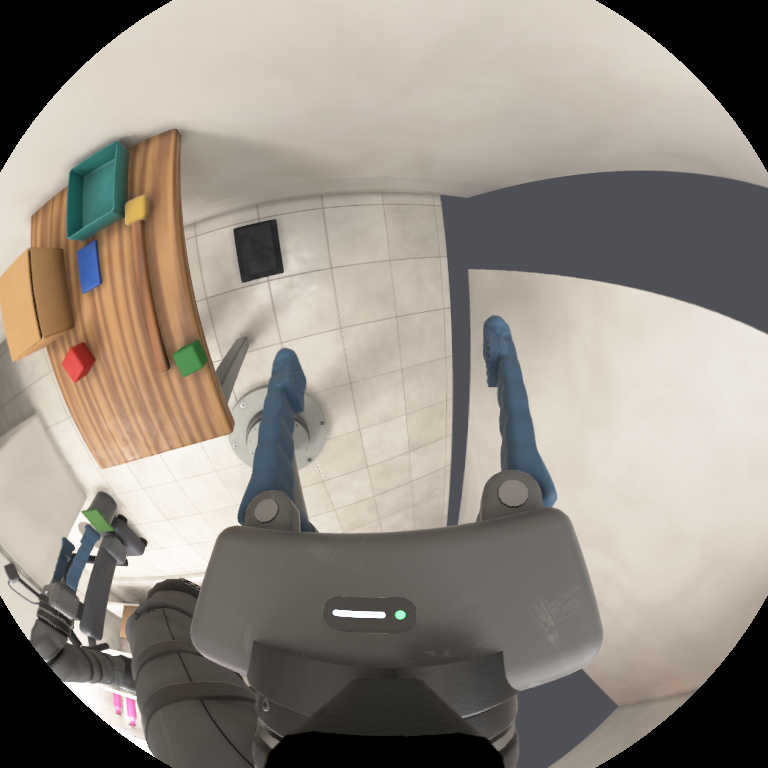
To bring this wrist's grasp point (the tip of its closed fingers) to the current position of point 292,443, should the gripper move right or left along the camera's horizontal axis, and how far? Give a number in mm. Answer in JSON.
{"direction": "left", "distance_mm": 50}

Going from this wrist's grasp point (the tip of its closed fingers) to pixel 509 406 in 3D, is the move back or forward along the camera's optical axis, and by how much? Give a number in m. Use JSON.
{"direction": "back", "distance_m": 0.077}

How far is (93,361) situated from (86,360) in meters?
0.02

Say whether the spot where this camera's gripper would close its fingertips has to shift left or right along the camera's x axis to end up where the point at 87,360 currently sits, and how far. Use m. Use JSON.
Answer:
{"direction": "left", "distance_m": 0.587}

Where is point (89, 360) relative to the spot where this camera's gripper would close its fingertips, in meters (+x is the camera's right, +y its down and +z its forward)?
(-0.588, -0.024, 0.110)

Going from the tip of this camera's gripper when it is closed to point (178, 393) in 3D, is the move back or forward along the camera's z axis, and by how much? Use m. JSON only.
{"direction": "forward", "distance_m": 0.243}

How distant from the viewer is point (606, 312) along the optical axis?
0.72m

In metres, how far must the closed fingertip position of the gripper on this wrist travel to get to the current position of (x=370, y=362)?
1.22

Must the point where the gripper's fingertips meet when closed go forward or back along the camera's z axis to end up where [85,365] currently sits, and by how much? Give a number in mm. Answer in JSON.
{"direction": "forward", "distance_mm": 95}

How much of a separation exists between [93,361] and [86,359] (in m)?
0.02

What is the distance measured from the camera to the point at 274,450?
0.10 meters

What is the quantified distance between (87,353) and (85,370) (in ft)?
0.11

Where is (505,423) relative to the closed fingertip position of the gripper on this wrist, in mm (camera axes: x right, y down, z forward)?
(43, 38, -81)

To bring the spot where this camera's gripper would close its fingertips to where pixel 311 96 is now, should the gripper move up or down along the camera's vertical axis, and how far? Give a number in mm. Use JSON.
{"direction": "up", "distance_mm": 535}

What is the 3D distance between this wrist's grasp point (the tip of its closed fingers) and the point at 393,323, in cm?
122.4

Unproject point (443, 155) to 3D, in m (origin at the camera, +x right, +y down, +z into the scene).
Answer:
(0.203, -0.778, 0.647)

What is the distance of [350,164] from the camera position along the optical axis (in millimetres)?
684

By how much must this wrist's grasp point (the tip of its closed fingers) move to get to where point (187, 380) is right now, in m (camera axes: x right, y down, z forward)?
(-0.390, 0.016, 0.244)

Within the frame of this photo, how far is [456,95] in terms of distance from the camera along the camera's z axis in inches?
11.72

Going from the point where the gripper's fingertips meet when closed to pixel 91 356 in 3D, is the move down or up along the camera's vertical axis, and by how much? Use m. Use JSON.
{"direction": "up", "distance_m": 0.033}
